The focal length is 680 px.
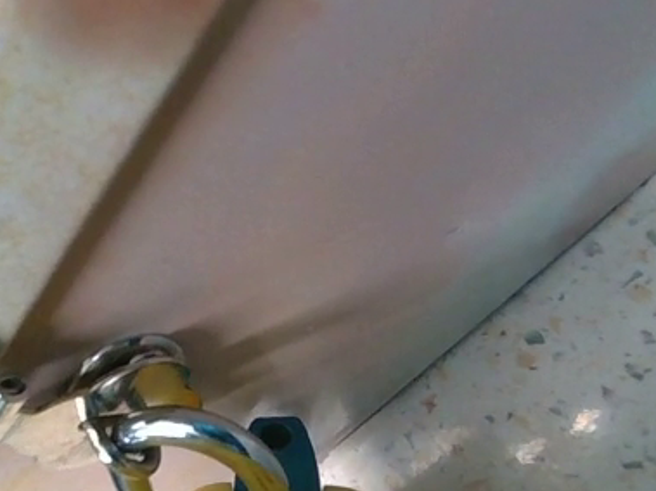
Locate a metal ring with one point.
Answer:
(122,367)

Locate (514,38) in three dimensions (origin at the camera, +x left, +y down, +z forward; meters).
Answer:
(-0.018, -0.020, 0.069)

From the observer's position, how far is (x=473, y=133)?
77 millimetres

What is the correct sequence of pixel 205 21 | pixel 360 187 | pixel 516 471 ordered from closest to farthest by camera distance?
1. pixel 205 21
2. pixel 360 187
3. pixel 516 471

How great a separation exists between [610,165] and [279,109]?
0.169ft

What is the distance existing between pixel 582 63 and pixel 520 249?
0.031 meters

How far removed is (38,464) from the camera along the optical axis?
0.287ft

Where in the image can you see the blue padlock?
[286, 455]

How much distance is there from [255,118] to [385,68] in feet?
0.043

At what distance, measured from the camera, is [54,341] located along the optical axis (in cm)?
7.1

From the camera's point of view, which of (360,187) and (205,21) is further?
(360,187)

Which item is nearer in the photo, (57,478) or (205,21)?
(205,21)

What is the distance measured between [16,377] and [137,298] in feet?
0.051

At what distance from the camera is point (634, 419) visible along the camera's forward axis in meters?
0.093

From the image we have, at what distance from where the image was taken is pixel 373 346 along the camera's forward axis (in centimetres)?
10.4

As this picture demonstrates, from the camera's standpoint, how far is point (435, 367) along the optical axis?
0.381 ft

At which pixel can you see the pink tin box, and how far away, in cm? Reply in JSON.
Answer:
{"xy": [412, 118], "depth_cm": 7.1}

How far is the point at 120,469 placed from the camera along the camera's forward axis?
0.076 meters

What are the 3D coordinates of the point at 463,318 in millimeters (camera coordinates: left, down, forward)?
(-21, 12, 109)

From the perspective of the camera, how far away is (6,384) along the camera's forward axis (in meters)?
0.070
